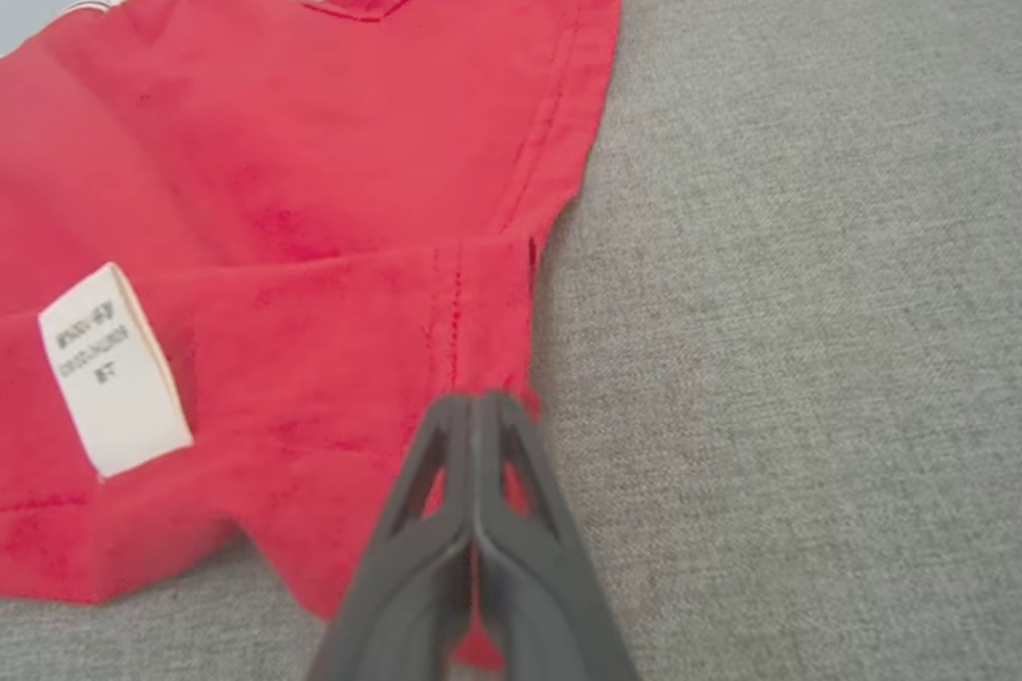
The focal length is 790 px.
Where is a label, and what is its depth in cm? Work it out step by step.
Location: (113, 371)
Edge pixels: (76, 284), (147, 460)
Size in the image = sqrt((147 - 76)^2 + (460 - 284)^2) = 190 px
Real size ≈ 3.4 cm
Distance from the camera = focal length * real size / size in the image = 790 * 3.4 / 190 = 14.1 cm
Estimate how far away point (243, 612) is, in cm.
14.1
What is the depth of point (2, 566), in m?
0.154
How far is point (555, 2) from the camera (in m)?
0.253
